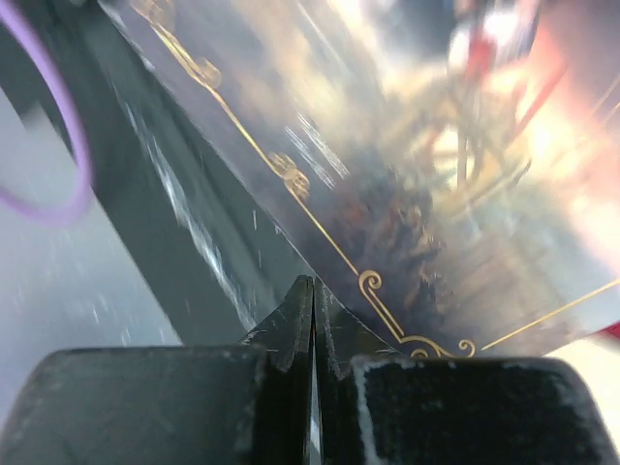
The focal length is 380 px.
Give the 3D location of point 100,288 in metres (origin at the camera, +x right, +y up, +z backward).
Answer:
(-0.135, -0.031, -0.234)

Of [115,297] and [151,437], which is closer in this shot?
[151,437]

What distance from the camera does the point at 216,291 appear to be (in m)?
0.208

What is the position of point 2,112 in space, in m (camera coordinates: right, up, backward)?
(-0.187, 0.075, -0.224)

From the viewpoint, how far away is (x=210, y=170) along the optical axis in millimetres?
195

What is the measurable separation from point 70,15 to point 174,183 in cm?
10.1

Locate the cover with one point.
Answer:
(407, 174)

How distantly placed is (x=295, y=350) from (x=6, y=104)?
25.1 centimetres

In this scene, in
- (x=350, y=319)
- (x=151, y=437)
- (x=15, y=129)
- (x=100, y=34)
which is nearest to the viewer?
(x=151, y=437)

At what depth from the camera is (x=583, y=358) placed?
168 mm

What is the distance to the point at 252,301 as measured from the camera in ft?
0.668

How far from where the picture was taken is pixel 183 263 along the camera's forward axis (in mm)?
210

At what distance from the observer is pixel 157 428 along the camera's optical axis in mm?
30

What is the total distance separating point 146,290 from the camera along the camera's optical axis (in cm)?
22.3

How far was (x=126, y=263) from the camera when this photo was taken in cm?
22.3

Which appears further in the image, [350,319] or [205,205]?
[205,205]

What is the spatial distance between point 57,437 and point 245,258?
0.172 m

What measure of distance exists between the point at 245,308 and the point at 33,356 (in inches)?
6.81
